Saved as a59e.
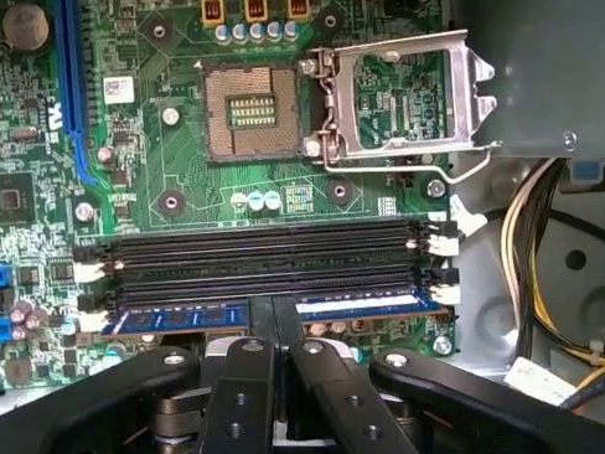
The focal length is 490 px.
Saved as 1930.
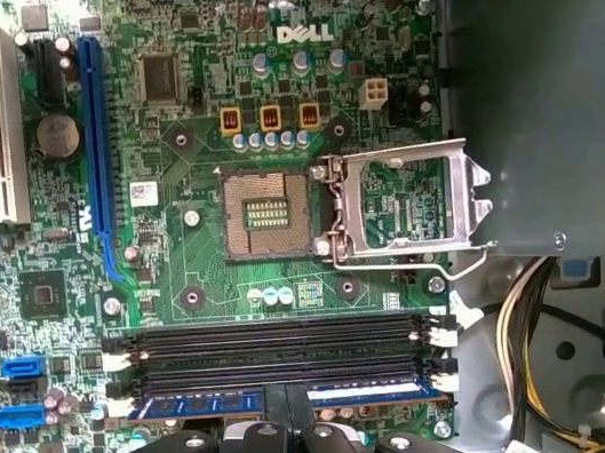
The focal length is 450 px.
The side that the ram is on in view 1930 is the left.
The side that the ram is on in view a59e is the left.
